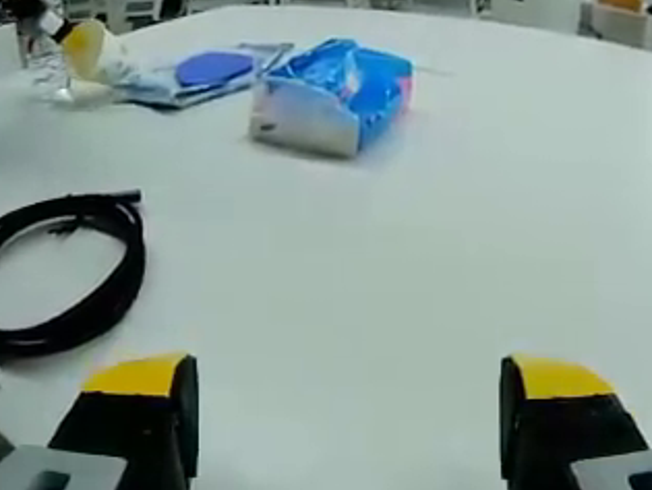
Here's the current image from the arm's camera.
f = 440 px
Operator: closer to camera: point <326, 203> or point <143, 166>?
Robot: point <326, 203>
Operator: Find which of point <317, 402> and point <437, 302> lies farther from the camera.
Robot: point <437, 302>
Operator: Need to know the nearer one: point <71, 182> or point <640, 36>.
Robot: point <71, 182>
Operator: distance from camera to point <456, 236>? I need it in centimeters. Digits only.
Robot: 24.9
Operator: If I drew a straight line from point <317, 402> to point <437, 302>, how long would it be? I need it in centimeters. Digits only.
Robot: 7.9
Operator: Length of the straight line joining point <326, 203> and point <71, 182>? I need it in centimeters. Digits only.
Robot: 20.4
